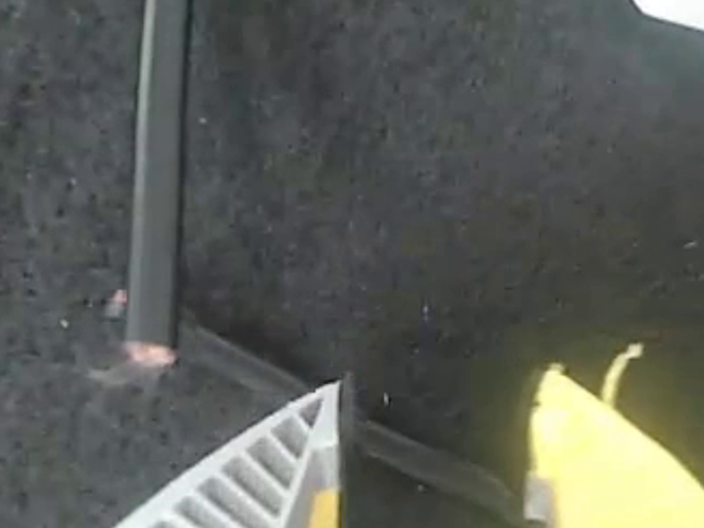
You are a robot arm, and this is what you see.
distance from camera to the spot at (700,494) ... 0.103 meters
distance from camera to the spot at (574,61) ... 0.129 meters
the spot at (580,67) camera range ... 0.129 meters
